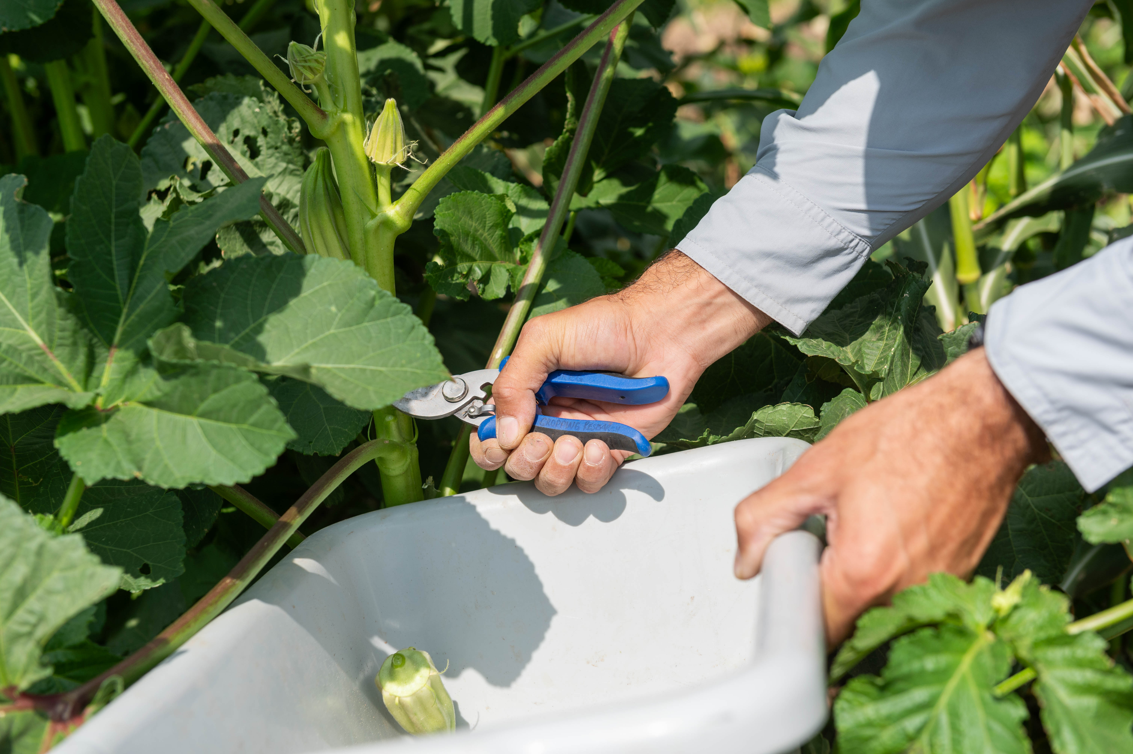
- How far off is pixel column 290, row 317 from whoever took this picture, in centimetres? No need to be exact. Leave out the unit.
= 62
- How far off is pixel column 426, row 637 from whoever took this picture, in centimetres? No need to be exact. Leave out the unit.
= 71
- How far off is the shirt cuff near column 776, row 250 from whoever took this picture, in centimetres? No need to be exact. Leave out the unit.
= 80
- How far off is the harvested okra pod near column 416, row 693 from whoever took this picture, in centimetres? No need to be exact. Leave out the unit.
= 66
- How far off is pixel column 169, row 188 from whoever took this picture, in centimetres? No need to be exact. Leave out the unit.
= 88
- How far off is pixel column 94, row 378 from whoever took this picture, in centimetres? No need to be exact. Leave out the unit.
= 62
